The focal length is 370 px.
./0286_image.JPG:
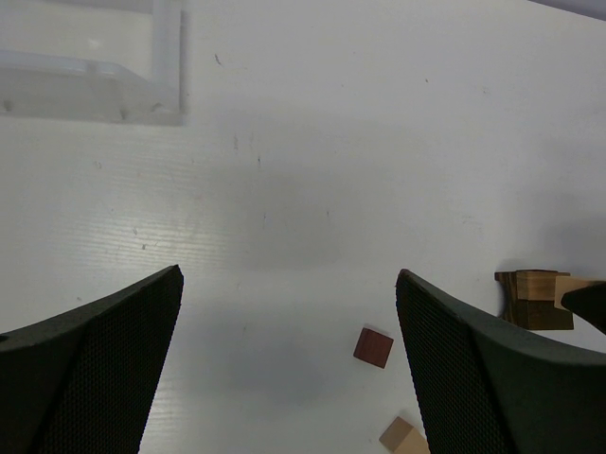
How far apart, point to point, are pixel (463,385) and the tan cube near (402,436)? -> 299 millimeters
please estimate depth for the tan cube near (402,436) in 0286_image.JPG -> 336 millimeters
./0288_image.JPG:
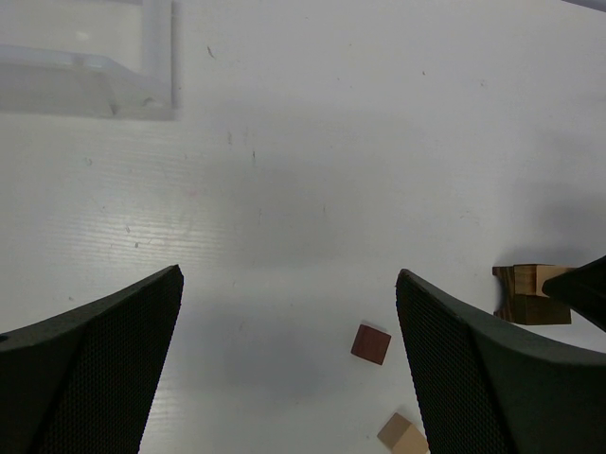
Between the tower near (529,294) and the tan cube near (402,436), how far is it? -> 189 millimeters
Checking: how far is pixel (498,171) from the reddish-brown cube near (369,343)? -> 257 millimeters
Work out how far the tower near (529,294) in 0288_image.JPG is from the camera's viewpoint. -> 371 millimeters
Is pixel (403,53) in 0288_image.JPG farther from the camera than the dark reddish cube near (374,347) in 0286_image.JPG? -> Yes
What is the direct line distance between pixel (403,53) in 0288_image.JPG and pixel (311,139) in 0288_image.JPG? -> 158 millimeters
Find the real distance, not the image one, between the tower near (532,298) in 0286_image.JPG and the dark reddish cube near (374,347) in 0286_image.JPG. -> 172 millimeters
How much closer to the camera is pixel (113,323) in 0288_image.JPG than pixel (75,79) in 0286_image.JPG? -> 179 millimeters
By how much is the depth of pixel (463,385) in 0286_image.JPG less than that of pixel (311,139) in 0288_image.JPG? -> 288 millimeters
